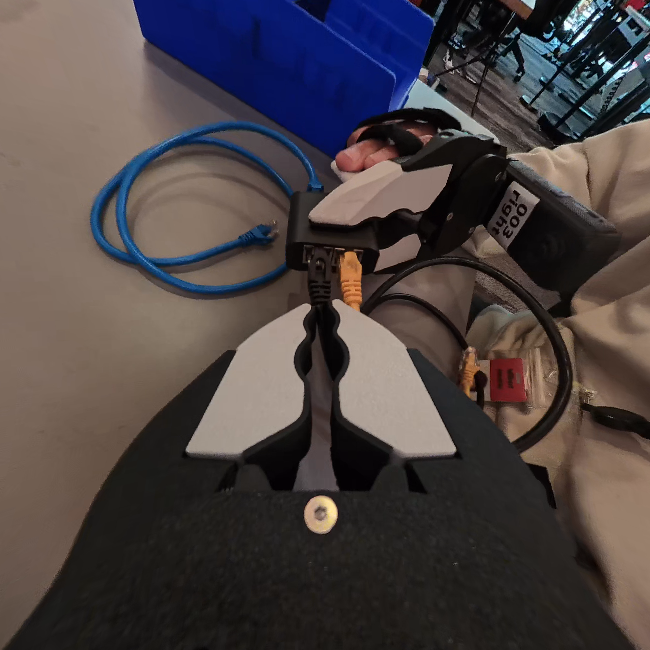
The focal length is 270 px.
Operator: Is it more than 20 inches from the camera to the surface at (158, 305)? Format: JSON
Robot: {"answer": false}
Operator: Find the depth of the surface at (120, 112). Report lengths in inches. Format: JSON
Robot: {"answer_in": 9.8}
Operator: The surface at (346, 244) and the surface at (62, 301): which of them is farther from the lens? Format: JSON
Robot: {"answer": "surface at (62, 301)"}
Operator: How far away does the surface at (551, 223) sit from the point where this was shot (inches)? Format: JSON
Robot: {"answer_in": 6.5}
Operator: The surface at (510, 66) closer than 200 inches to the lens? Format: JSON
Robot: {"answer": true}
